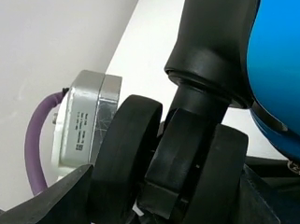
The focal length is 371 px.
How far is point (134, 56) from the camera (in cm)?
69.0
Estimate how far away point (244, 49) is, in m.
0.12
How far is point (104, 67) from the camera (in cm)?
79.4
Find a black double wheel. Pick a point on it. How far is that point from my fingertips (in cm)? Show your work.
Where the fingertips would meet: pixel (162, 173), depth ≈ 14.9 cm
Black double wheel: pixel (222, 189), depth ≈ 13.0 cm
Forward = object depth - fingertip depth = 13.0 - 14.9 = -1.9 cm
Right of the fingertips ≈ 2.2 cm
Down from the fingertips ≈ 0.3 cm
Distance = sqrt(forward^2 + right^2 + down^2) = sqrt((-1.9)^2 + 2.2^2 + 0.3^2) = 2.9 cm
